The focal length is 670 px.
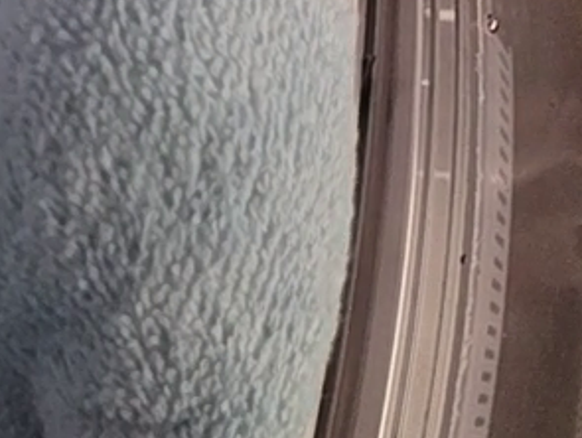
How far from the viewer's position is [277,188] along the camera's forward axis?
0.237ft

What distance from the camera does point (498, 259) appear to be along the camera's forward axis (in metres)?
0.326

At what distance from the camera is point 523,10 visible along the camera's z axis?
40.8 centimetres

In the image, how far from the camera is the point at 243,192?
70mm

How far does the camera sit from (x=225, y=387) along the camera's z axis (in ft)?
0.232

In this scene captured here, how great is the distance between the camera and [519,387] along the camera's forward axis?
37.6 cm

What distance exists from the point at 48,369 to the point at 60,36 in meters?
0.037

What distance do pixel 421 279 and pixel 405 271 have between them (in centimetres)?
1.7

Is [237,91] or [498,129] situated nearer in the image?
[237,91]

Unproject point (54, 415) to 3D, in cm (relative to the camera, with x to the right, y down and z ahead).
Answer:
(-2.6, 2.3, 7.2)

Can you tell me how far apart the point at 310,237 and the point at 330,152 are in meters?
0.010

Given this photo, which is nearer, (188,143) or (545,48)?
(188,143)

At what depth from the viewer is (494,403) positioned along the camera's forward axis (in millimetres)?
329

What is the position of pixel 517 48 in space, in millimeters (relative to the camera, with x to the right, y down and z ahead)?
(139, -98, 383)

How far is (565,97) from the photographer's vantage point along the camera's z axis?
0.518 meters

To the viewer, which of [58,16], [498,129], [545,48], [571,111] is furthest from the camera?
[571,111]

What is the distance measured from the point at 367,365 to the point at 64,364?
0.170 metres

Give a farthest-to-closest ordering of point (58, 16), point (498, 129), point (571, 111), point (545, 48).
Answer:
1. point (571, 111)
2. point (545, 48)
3. point (498, 129)
4. point (58, 16)

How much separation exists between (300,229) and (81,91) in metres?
0.028

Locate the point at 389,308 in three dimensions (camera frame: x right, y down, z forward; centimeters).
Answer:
(3.5, 3.1, 23.2)

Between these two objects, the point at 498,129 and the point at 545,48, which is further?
the point at 545,48

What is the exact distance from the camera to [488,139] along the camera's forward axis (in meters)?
0.316
